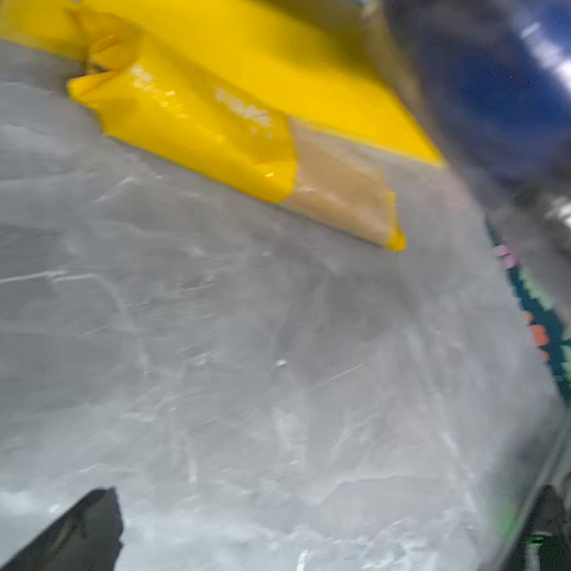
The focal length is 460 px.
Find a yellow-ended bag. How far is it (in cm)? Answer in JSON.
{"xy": [162, 102], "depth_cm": 27.3}
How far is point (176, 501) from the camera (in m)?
0.24
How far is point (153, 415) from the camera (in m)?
0.25
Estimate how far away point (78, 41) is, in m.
0.28
